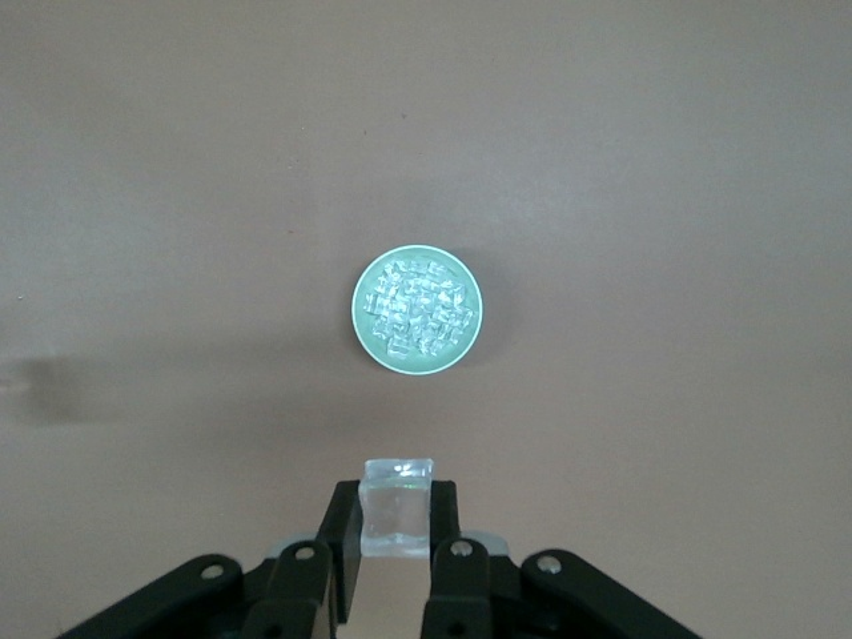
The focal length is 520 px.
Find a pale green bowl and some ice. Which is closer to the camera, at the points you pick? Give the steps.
Pale green bowl: at (418, 365), depth ≈ 55.6 cm
Ice: at (394, 489), depth ≈ 14.3 cm
Comparison: 14.3 < 55.6
Answer: ice
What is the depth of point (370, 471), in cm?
14.8
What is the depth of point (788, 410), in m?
0.59
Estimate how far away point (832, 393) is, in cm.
59.1
